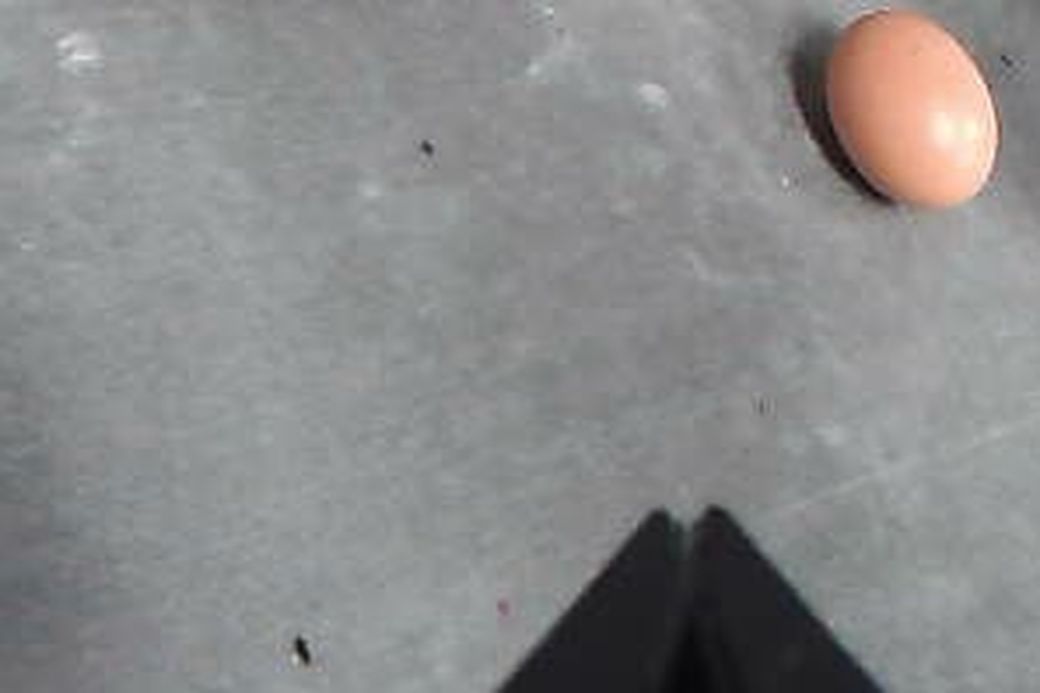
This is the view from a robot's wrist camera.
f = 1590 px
> If a hand at the photo's centre retreats from the egg @ column 912, row 99, does it go left or right?
A: left
B: right
A
> Would the egg @ column 912, row 99 appear on the left or right if this photo were shown mirrored?
A: right
B: left
B
